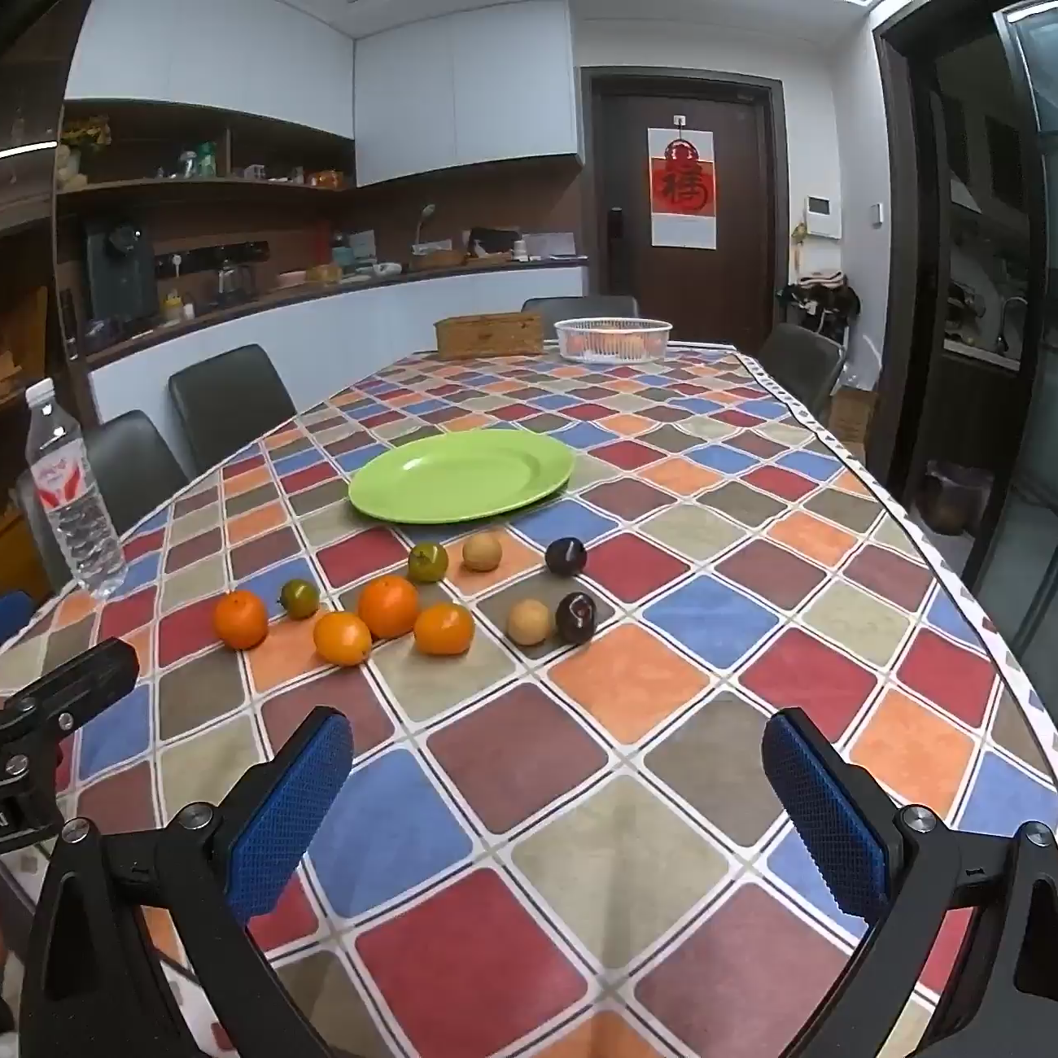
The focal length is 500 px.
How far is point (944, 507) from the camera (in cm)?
165.1
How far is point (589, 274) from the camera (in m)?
1.976
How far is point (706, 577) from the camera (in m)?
0.339
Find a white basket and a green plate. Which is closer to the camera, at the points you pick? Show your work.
White basket: pixel (601, 339), depth ≈ 94.5 cm
Green plate: pixel (466, 475), depth ≈ 49.0 cm
Depths: 49.0 < 94.5
Answer: green plate
